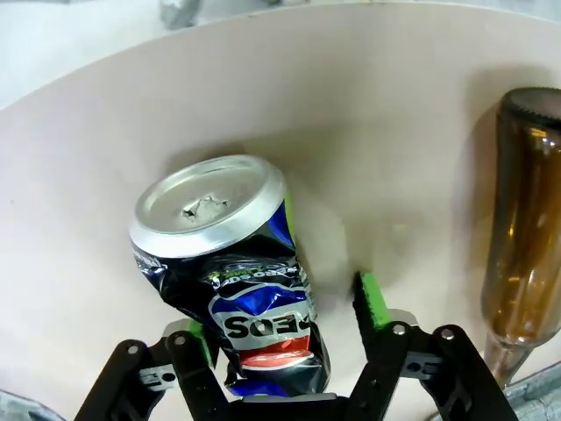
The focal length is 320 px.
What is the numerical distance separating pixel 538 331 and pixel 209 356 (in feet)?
0.473

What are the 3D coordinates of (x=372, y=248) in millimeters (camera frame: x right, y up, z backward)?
(40, -14, -138)

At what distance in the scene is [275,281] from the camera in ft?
0.320

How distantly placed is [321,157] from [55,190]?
0.390 ft

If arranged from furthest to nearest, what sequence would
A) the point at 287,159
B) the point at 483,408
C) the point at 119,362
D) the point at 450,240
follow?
1. the point at 450,240
2. the point at 287,159
3. the point at 119,362
4. the point at 483,408

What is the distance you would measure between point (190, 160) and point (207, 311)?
2.19 inches

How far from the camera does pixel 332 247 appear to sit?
13.7 centimetres

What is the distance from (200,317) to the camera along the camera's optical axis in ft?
0.329

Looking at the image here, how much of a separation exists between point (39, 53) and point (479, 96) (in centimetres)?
17.8

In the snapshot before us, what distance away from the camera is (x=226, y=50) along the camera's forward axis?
0.312 feet

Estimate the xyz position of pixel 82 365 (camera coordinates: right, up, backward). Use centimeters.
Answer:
(-15.8, -11.8, -20.0)

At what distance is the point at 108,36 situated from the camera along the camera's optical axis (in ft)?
0.303

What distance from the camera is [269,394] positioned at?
11.7 cm

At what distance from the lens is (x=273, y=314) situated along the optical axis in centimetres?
10.6

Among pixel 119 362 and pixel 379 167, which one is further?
pixel 379 167

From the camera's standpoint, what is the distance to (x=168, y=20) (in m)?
0.092

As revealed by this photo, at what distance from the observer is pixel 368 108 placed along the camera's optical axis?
10.6 centimetres

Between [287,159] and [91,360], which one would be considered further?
[91,360]

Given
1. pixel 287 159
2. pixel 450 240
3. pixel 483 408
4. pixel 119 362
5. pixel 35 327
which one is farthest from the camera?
pixel 35 327

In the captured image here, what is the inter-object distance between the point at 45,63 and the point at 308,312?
0.475 ft

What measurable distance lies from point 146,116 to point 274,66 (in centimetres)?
5.0

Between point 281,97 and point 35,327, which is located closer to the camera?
point 281,97

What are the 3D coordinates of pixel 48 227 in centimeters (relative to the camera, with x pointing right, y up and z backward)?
(-11.8, -0.5, -13.1)
